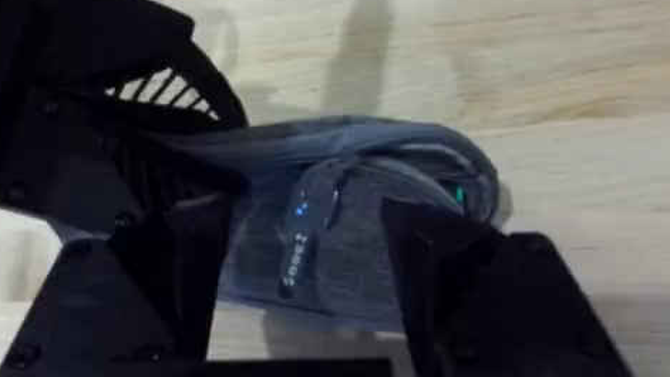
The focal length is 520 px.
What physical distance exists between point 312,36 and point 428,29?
0.230 ft

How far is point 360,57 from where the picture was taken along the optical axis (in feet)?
0.985

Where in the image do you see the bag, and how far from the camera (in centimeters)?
(369,226), 22.6 centimeters

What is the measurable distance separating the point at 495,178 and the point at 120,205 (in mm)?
155

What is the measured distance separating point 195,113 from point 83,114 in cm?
4.8

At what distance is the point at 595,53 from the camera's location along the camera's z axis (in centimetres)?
26.1

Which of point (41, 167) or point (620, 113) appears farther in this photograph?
point (620, 113)

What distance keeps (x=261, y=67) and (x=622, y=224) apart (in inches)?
8.32

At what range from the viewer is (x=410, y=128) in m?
0.219

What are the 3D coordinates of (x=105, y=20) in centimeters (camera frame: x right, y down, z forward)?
(-8.1, -5.9, 17.7)

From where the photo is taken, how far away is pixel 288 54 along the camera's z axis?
316 millimetres

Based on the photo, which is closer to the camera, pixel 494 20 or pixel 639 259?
pixel 639 259

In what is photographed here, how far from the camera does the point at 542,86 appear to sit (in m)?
0.264

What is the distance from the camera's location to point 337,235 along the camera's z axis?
0.225m

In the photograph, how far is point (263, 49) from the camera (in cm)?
32.3

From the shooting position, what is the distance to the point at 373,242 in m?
0.228

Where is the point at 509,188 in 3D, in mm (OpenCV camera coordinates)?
(83, 0, 254)
